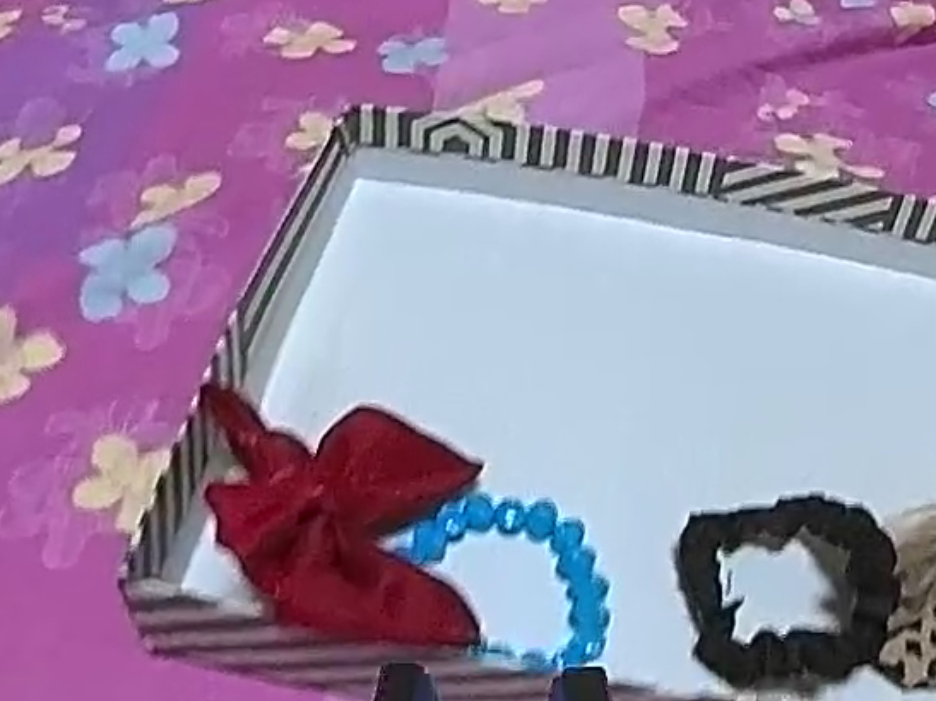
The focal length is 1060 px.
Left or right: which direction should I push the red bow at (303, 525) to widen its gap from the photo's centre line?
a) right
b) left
b
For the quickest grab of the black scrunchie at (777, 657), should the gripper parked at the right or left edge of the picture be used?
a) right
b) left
a
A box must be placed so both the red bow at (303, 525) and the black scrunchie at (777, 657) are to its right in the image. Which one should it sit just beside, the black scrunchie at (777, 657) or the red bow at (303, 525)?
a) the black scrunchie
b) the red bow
b
